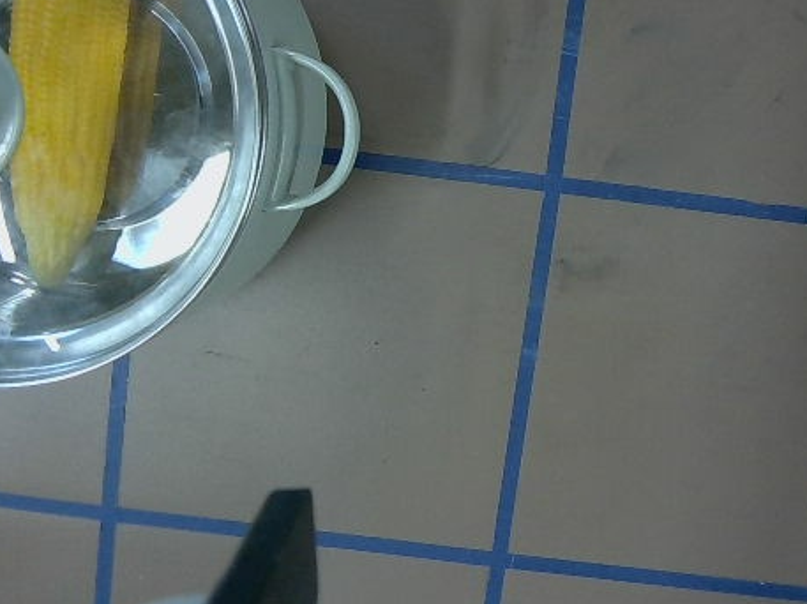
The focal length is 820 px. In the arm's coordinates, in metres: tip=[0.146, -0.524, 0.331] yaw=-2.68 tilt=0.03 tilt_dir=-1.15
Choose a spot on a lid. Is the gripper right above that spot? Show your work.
Lid: pixel (94, 105)
Spot straight below the gripper: (518, 262)
Gap right in the image ≈ -0.199 m
Gap up in the image ≈ 0.090 m
Image right, in the arm's axes = (cos(yaw), sin(yaw)) = (cos(-2.68), sin(-2.68)) = (-0.895, -0.445)
Image up, in the arm's axes = (-sin(yaw), cos(yaw)) = (0.445, -0.895)
Move = gap right × image right + gap up × image up = -0.199 × (-0.895, -0.445) + 0.090 × (0.445, -0.895) = (0.218, 0.008) m
Target = tip + move = (0.146, -0.524) + (0.218, 0.008) = (0.364, -0.516) m
Distance to move = √(0.218² + 0.008²) = 0.218 m
Lined up (within 0.02 m)? 0.218 ≥ 0.02, so no
